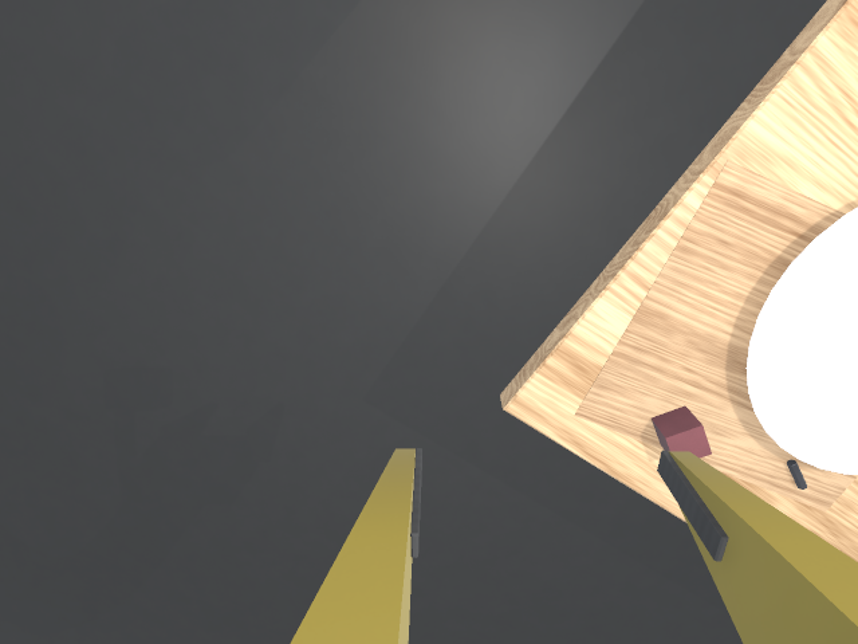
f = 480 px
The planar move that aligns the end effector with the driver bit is 29.2 centimetres right and 20.5 centimetres down.
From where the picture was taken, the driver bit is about 42.3 centimetres away.
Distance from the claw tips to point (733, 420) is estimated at 37.4 centimetres.
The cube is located 31.7 centimetres from the end effector's fingertips.
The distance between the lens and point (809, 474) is 43.1 centimetres.
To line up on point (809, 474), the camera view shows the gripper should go down.
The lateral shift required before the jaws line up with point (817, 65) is 22.4 centimetres right.
